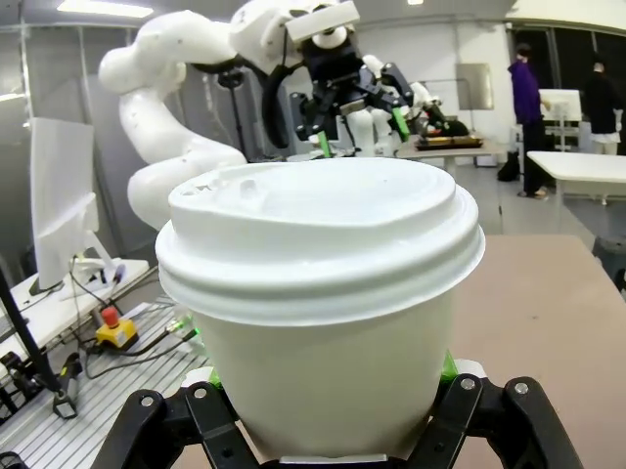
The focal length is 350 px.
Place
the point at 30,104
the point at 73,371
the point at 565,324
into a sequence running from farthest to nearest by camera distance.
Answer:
the point at 30,104 → the point at 73,371 → the point at 565,324

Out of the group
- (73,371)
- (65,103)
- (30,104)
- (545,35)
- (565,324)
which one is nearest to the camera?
(565,324)

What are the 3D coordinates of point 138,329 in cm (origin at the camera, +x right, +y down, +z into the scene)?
(-46.5, 23.5, 84.9)

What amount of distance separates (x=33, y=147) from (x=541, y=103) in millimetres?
4329

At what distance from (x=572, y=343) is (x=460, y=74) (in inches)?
243.36

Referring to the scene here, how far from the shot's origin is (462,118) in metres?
5.57

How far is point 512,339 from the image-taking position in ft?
1.31

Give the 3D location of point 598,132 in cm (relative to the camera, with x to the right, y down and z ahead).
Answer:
(313.9, -120.4, 288.0)

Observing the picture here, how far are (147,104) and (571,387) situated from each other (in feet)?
2.94

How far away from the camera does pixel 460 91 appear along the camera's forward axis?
541.3 centimetres

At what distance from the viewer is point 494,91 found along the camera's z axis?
17.083ft

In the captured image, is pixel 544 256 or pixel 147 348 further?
pixel 147 348

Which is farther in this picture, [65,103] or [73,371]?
[65,103]

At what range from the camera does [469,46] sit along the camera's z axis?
5.04 metres

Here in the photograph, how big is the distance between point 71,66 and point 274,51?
11.434 feet

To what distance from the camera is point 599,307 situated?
0.40 meters

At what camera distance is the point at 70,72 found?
102.68 inches

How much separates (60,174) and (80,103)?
290.6cm

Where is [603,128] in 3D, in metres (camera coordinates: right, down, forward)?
(3.145, -1.225, 2.774)

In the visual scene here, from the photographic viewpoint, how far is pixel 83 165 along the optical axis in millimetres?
963

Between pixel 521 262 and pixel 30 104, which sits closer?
pixel 521 262

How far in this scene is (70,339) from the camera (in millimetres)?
752

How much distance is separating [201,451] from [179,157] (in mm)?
523
